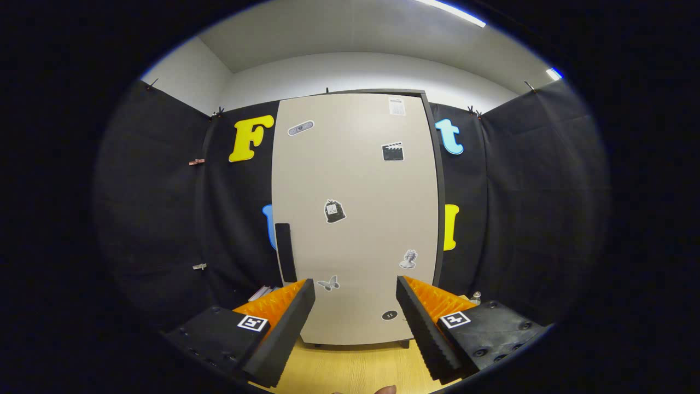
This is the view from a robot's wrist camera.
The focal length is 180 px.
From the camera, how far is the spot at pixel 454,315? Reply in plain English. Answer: The spot at pixel 454,315 sits 64 mm from the camera.
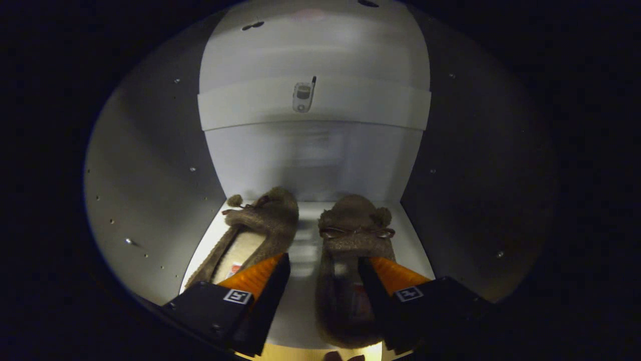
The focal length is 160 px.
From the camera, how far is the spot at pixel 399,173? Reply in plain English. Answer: The spot at pixel 399,173 sits 288 mm from the camera.
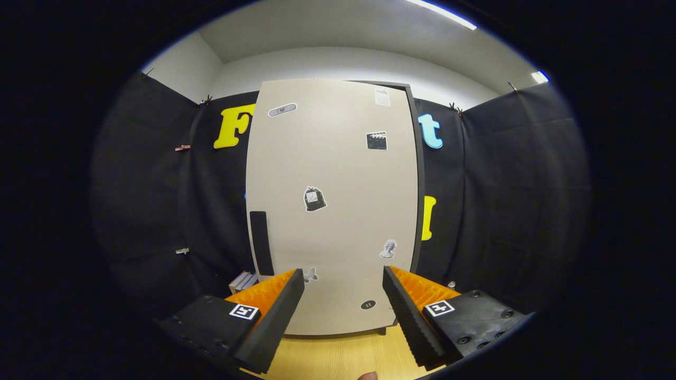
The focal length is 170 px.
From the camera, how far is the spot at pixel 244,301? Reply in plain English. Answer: The spot at pixel 244,301 sits 75 mm from the camera.
